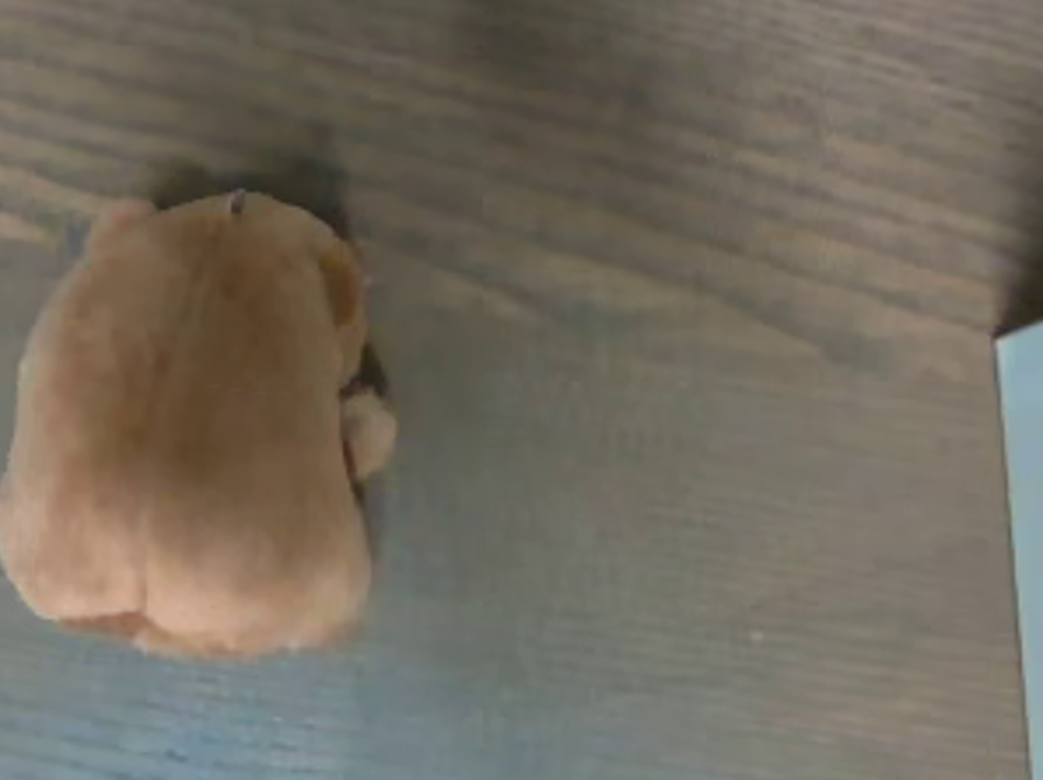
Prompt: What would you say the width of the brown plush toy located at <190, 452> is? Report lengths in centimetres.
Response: I'd estimate 9.3 cm.

